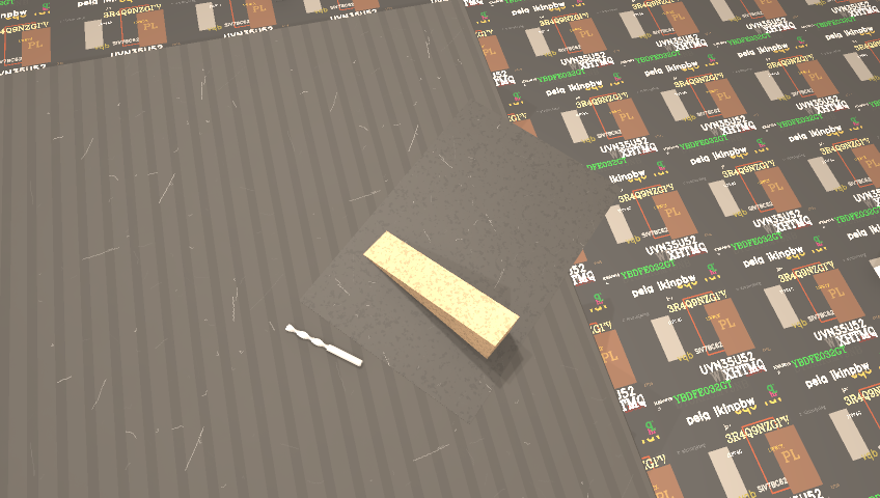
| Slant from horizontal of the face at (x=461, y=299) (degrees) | 18 |
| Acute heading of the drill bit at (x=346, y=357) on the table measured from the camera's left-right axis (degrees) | 25 |
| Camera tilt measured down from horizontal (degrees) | 67 |
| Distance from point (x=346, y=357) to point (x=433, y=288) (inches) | 4.7 |
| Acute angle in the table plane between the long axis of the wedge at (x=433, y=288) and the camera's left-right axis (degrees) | 41 |
